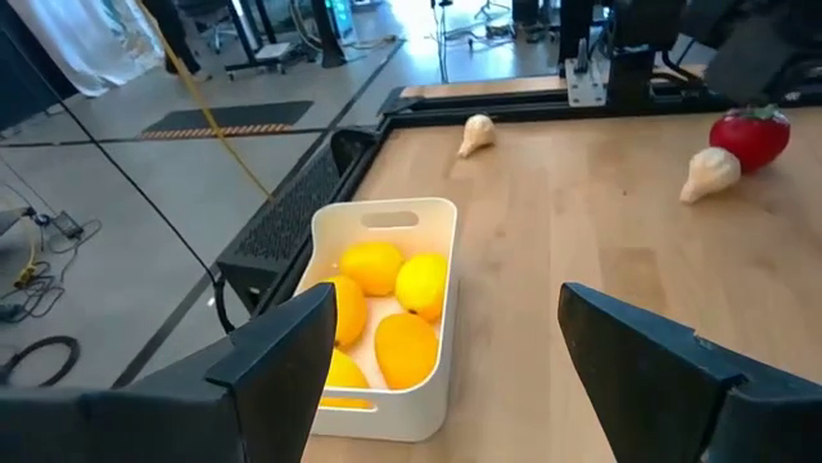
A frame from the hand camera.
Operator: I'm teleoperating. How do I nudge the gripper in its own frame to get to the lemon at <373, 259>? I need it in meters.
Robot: Move 0.050 meters left, 0.098 meters down and 0.262 meters forward.
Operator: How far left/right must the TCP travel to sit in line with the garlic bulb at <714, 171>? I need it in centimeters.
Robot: 29.6 centimeters right or so.
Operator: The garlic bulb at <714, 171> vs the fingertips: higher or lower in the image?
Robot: The garlic bulb at <714, 171> is higher in the image.
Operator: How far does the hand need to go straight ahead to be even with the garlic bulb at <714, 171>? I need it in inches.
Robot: About 12.7 inches.
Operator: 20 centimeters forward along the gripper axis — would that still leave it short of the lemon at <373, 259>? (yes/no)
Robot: Yes.
